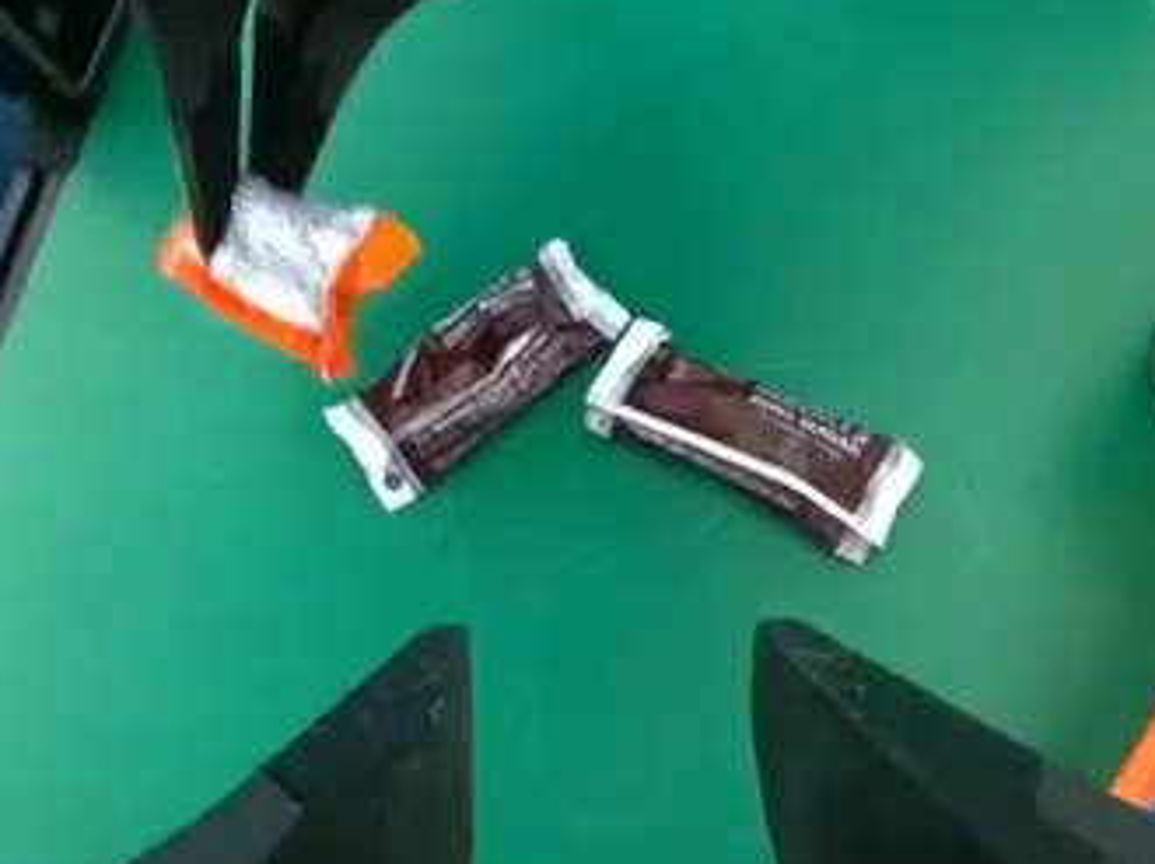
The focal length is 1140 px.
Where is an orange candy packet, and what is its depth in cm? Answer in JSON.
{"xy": [306, 257], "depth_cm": 24.0}
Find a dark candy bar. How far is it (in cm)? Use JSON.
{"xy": [827, 470], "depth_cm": 25.8}
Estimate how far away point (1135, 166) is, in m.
0.275
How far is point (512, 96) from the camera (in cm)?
32.2
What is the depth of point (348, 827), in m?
0.067
